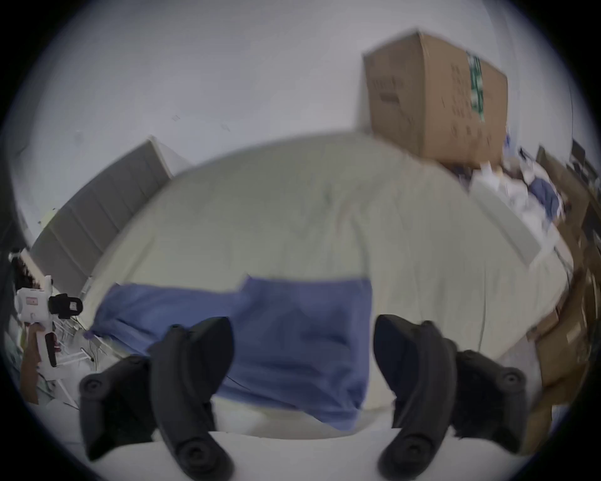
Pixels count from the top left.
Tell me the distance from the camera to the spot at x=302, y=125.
96.3 cm
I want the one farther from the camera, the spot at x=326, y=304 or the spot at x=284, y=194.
the spot at x=284, y=194
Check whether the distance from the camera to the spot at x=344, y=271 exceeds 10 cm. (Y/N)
Y
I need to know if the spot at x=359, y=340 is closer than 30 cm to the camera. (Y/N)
Y
